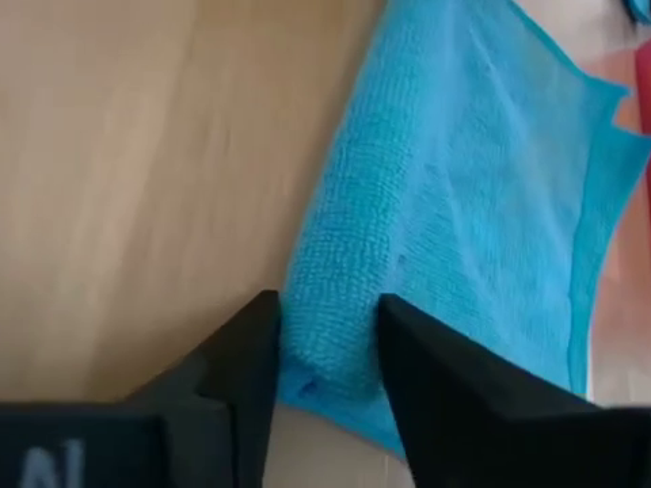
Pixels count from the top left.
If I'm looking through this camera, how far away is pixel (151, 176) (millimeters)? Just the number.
86
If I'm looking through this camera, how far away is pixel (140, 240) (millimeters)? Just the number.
82
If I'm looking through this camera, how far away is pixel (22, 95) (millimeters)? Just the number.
72
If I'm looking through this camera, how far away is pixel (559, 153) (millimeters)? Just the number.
215
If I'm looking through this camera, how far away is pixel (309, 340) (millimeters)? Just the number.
94
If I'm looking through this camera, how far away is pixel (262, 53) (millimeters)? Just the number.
110
